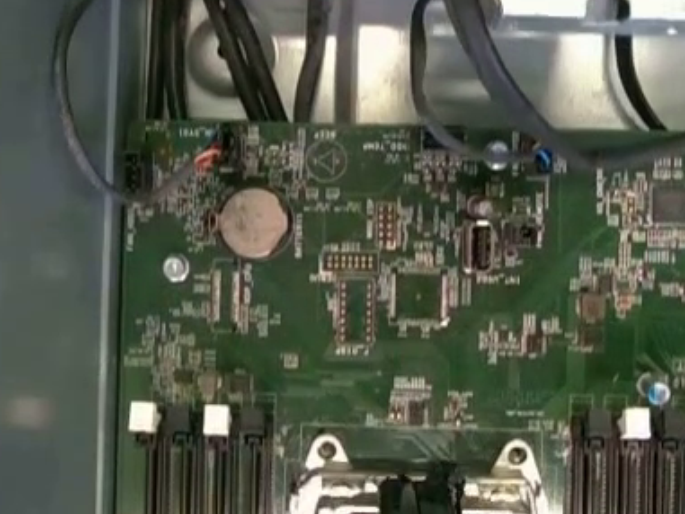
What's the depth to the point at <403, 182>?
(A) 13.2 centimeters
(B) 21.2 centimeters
(B) 21.2 centimeters
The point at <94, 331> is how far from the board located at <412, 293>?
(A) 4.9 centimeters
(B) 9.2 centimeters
(B) 9.2 centimeters
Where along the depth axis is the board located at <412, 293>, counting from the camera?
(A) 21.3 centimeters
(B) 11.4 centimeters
(A) 21.3 centimeters
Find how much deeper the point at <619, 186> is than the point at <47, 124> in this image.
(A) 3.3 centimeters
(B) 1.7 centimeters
(A) 3.3 centimeters
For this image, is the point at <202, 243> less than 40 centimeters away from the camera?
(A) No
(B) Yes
(B) Yes
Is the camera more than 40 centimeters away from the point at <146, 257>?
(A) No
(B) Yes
(A) No
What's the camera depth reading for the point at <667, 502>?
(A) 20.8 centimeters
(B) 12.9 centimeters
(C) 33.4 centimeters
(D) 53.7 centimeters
(A) 20.8 centimeters
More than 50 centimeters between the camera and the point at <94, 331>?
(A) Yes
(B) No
(B) No
